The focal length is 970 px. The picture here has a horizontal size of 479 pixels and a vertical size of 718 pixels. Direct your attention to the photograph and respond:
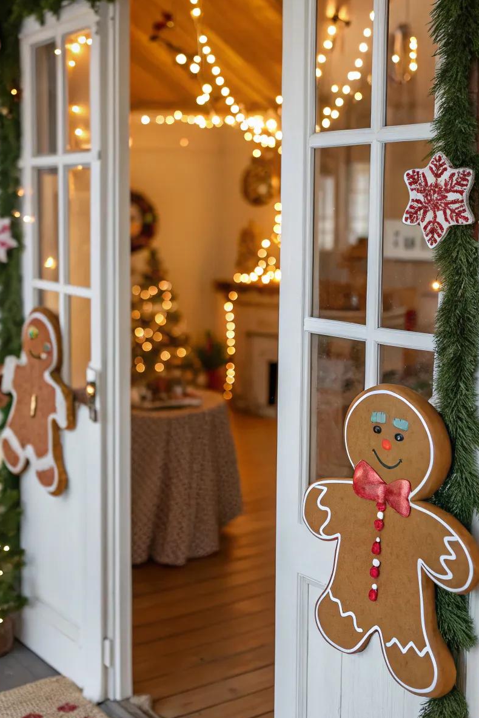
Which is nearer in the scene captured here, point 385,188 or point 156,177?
point 385,188

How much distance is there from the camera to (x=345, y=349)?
8.05 feet

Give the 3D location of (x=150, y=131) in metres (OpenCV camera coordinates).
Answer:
(-0.79, -2.03, 8.60)

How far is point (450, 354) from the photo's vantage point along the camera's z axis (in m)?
2.09

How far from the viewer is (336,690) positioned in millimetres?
2530

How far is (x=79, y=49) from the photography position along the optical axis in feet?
11.4

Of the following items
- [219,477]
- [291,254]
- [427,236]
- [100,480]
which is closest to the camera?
[427,236]

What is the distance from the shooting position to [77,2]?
340cm

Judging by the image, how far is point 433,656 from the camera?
7.01 ft

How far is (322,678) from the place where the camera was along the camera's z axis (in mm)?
2575

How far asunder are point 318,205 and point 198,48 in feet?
12.4

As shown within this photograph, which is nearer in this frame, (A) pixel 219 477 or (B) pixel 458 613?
(B) pixel 458 613

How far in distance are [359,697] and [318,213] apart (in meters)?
1.24

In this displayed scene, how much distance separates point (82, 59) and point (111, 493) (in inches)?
61.6

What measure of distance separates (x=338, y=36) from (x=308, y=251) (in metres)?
0.55

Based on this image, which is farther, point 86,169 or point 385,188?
point 86,169

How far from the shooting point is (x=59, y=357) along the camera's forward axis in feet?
12.0

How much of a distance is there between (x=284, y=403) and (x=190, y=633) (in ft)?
5.94

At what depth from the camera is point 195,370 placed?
6942 mm

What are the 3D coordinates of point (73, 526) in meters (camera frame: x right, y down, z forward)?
(-0.63, 0.63, 3.69)

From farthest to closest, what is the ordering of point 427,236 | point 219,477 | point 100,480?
point 219,477 → point 100,480 → point 427,236

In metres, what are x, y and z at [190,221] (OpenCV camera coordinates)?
(-0.45, -1.27, 8.91)

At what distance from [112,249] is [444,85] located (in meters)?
1.60
